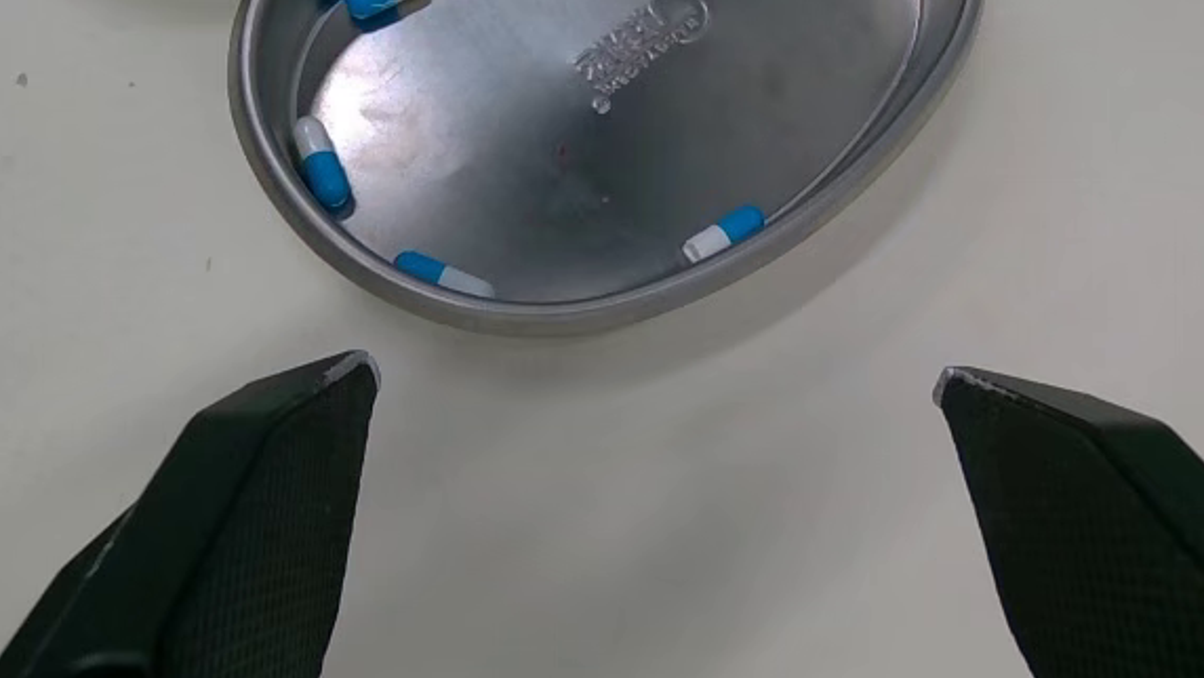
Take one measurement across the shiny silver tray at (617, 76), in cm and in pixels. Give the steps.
Real size ≈ 14.8 cm
Edge pixels: (232, 76), (950, 76)
Size in the image = 950 − 232 = 718 px
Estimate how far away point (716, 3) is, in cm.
19.7
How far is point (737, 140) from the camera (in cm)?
19.1
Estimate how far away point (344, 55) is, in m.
0.181
